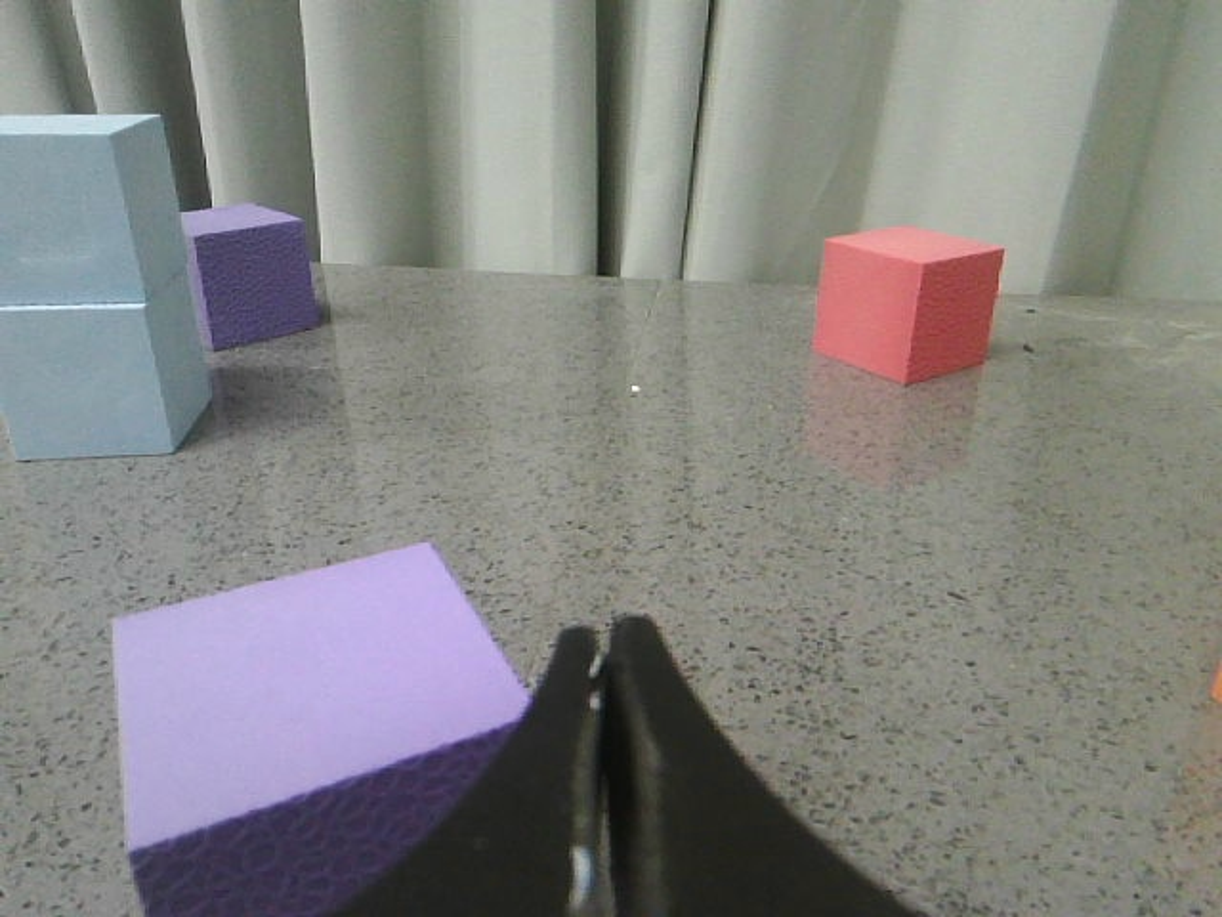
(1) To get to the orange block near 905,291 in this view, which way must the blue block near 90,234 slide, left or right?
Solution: Right.
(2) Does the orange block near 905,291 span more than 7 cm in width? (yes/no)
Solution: Yes.
